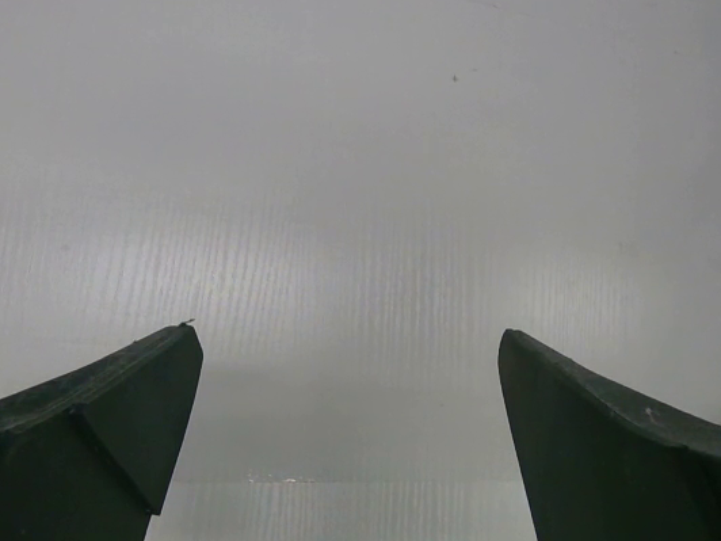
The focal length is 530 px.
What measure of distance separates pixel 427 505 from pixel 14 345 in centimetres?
22.3

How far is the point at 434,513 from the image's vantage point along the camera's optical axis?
0.944 feet

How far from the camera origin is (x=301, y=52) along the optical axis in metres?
0.30

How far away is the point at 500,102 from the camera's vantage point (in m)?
0.33

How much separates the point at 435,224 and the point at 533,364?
19.5 centimetres

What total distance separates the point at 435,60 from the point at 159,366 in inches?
10.42

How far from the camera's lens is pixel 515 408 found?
13.2cm

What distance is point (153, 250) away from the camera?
26.9 cm

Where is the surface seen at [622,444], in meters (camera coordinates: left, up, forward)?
(-0.038, -0.025, 0.076)

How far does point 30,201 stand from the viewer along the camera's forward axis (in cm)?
25.8

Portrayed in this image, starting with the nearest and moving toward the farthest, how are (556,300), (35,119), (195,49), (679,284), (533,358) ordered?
(533,358) → (35,119) → (195,49) → (556,300) → (679,284)

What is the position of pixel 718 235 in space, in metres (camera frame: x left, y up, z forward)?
(-0.243, 0.024, 0.356)

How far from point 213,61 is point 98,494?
9.80 inches

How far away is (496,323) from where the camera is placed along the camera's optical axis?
0.31 metres

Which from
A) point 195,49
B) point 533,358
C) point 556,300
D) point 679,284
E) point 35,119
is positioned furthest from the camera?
point 679,284

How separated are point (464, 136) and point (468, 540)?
23.1cm

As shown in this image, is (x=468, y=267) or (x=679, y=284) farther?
(x=679, y=284)

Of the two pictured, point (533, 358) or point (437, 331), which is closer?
point (533, 358)

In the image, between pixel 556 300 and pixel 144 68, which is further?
pixel 556 300

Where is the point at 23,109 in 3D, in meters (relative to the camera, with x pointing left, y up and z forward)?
(0.167, 0.080, 0.262)

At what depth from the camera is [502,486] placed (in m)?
0.30

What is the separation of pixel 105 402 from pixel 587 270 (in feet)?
0.98

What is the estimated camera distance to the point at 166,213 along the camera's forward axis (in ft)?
0.89
